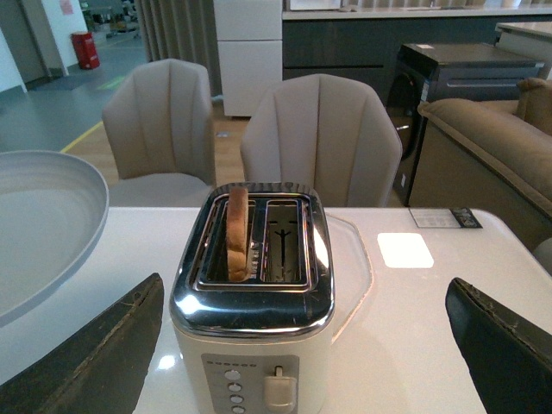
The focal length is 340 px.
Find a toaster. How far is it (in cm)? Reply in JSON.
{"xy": [255, 336], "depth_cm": 27.0}
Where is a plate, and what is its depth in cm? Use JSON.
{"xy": [43, 224], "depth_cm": 29.4}
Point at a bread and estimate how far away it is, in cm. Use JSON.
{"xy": [238, 231], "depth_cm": 32.8}
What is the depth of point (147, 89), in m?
1.33
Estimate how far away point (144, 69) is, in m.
1.34
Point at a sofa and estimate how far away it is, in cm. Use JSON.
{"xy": [492, 147], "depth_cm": 125.0}
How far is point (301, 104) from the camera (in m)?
1.09
